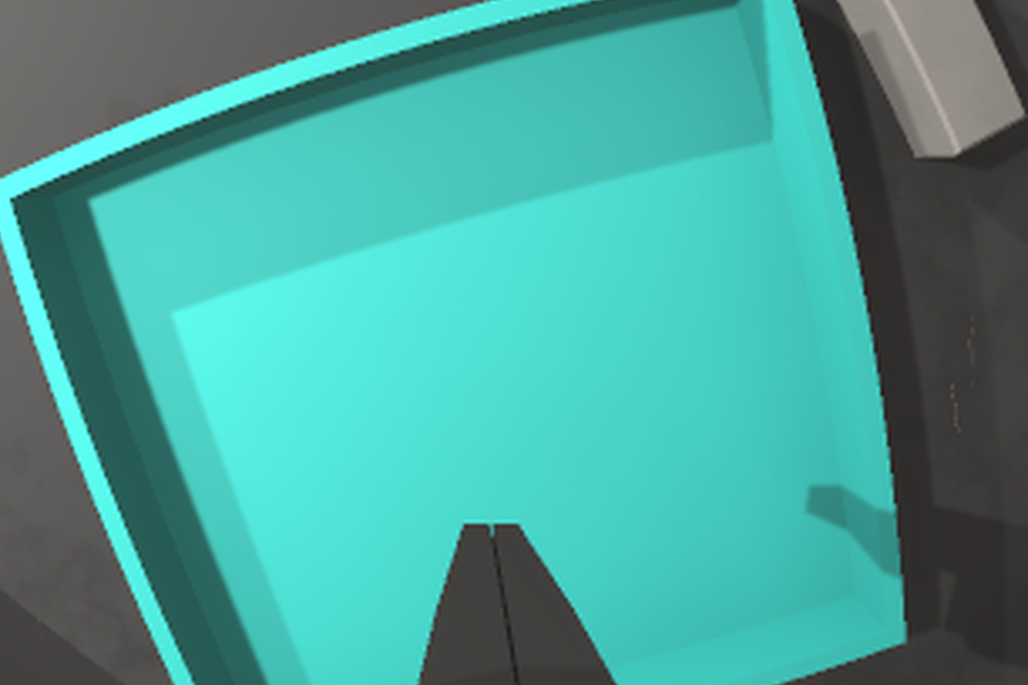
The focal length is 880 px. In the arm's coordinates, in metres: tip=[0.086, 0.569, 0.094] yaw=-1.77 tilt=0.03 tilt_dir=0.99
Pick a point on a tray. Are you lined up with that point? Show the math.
Tray: at (478, 350)
Going straight down, the gripper lands at: (480, 396)
Error right in the picture ≈ -0.001 m
Error up in the picture ≈ 0.015 m
Picture right, in the arm's axes = (cos(yaw), sin(yaw)) = (cos(-1.77), sin(-1.77)) = (-0.198, -0.980)
Picture up, in the arm's axes = (-sin(yaw), cos(yaw)) = (0.980, -0.198)
Move = error right · picture right + error up · picture up = -0.001 · (-0.198, -0.980) + 0.015 · (0.980, -0.198) = (0.015, -0.002) m
New position = tip + move = (0.086, 0.569) + (0.015, -0.002) = (0.101, 0.567) m
Length of the move = √(0.015² + (-0.002)²) = 0.015 m
Lined up (within 0.02 m)? 0.015 < 0.02, so yes
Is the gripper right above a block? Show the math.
Block: at (922, 35)
Going straight down, the gripper lands at: (480, 396)
Error right in the picture ≈ 0.135 m
Error up in the picture ≈ 0.126 m
Picture right, in the arm's axes = (cos(yaw), sin(yaw)) = (cos(-1.77), sin(-1.77)) = (-0.198, -0.980)
Picture up, in the arm's axes = (-sin(yaw), cos(yaw)) = (0.980, -0.198)
Move = error right · picture right + error up · picture up = 0.135 · (-0.198, -0.980) + 0.126 · (0.980, -0.198) = (0.097, -0.157) m
New position = tip + move = (0.086, 0.569) + (0.097, -0.157) = (0.183, 0.412) m
Length of the move = √(0.097² + (-0.157)²) = 0.185 m
Lined up (within 0.02 m)? 0.185 ≥ 0.02, so no
